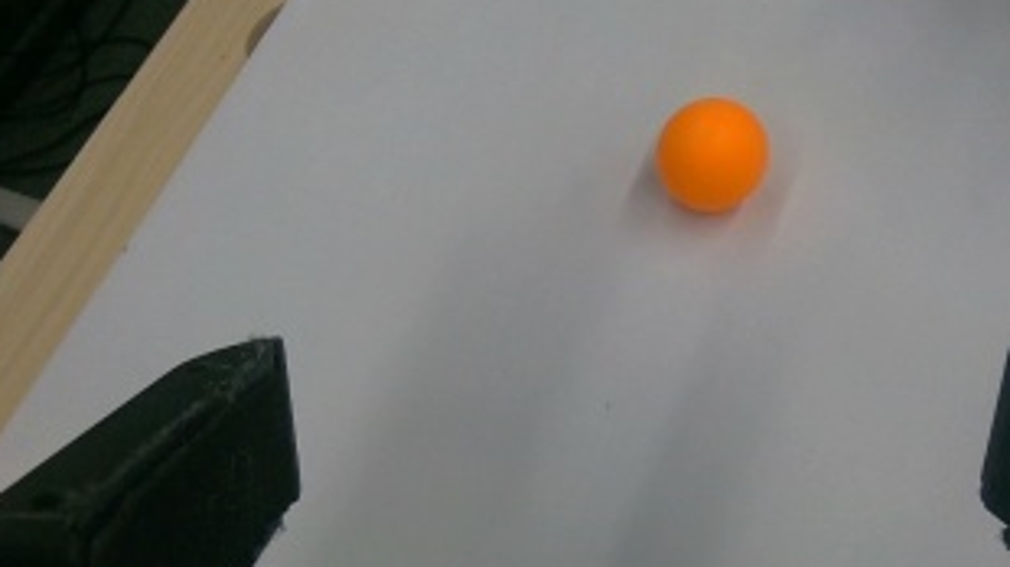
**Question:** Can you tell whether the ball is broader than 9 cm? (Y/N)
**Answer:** N

